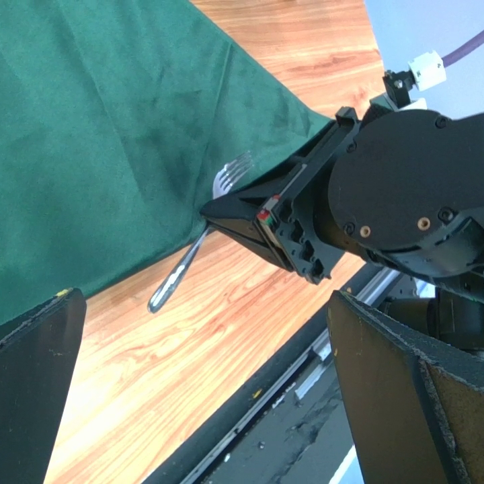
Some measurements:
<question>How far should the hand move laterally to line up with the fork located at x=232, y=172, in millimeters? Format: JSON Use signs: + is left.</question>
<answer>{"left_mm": -21}</answer>
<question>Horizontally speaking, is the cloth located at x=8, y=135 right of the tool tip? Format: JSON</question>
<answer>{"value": false}</answer>
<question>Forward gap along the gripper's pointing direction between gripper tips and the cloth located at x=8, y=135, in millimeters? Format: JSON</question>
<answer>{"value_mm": 155}</answer>
